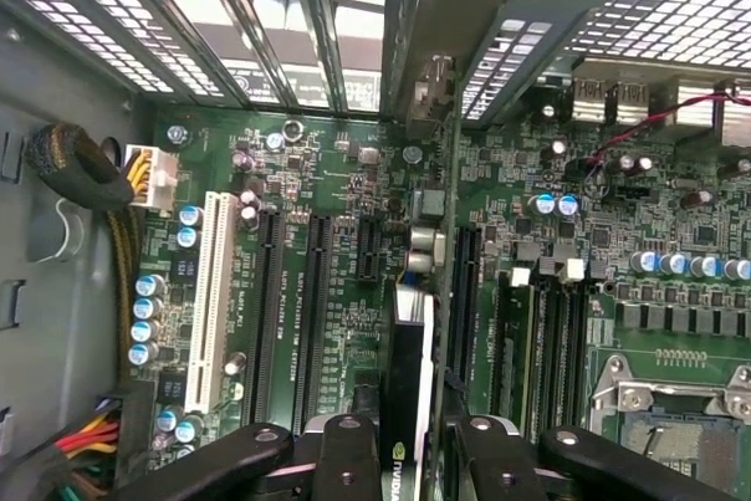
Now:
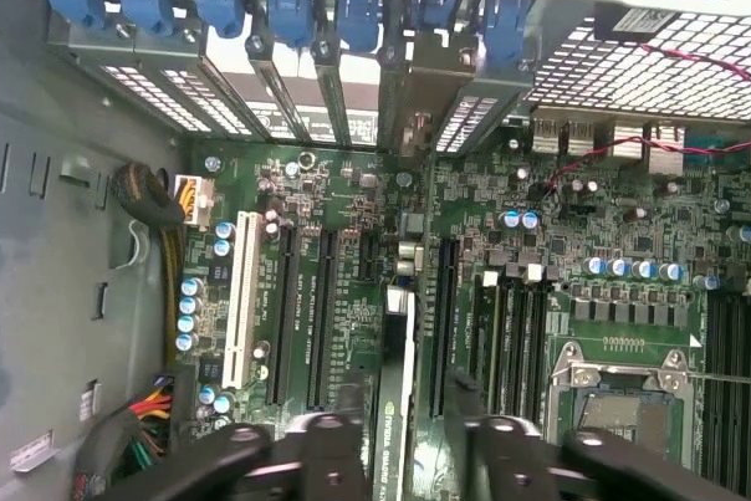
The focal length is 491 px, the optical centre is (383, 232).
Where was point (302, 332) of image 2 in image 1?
[287, 342]
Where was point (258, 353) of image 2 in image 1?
[230, 368]
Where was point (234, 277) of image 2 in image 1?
[200, 274]
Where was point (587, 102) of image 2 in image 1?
[649, 52]
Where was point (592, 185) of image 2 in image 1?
[645, 162]
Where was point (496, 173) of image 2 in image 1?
[525, 148]
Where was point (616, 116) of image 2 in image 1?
[681, 73]
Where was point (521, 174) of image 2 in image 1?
[558, 148]
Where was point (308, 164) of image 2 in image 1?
[295, 135]
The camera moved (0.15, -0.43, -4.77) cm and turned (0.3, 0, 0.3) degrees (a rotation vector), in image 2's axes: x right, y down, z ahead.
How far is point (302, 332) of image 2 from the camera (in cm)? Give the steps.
Same point in image 1: (287, 342)
Lens distortion: small
With the camera's turn undone = (287, 342) rotated by (-0.3, 0, -0.3) degrees = (287, 345)
Parallax in x = 287 - 302 = -15 px
Pixels from centre = 287 - 383 = -96 px
Depth = (focal length * move right - pixels from centre * move ahead) / parallax = (491 * 0.15 - (-96) * (-4.77)) / (-15) = (73.65 - 457.92) / (-15) = -384.27 / (-15) = 25.6 cm
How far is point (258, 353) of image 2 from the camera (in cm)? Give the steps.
Same point in image 1: (230, 368)
Lens distortion: small
With the camera's turn undone = (230, 368) rotated by (-0.3, 0, -0.3) degrees = (230, 372)
Parallax in x = 230 - 258 = -28 px
Pixels from centre = 230 - 383 = -153 px
Depth = (focal length * move right - pixels from centre * move ahead) / parallax = (491 * 0.15 - (-153) * (-4.77)) / (-28) = (73.65 - 729.81) / (-28) = -656.16 / (-28) = 23.4 cm
